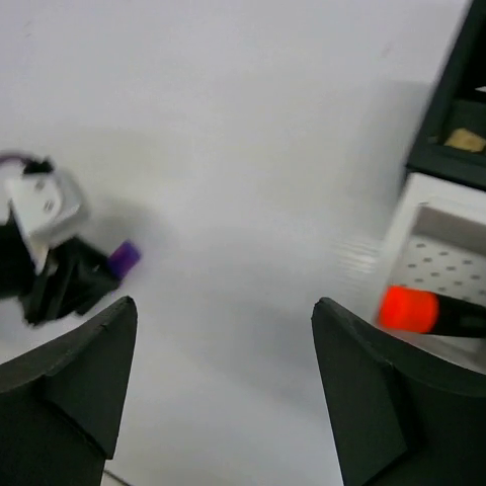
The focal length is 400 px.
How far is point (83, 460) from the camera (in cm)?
9.4
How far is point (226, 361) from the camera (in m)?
0.387
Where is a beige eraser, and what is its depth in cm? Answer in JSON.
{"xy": [468, 141], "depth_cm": 29.3}
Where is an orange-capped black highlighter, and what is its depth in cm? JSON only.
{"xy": [432, 313], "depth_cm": 24.3}
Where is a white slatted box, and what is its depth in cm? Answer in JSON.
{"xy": [478, 209], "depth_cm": 20.6}
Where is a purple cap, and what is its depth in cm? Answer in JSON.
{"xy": [124, 257], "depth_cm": 41.6}
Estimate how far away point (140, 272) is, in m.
0.433
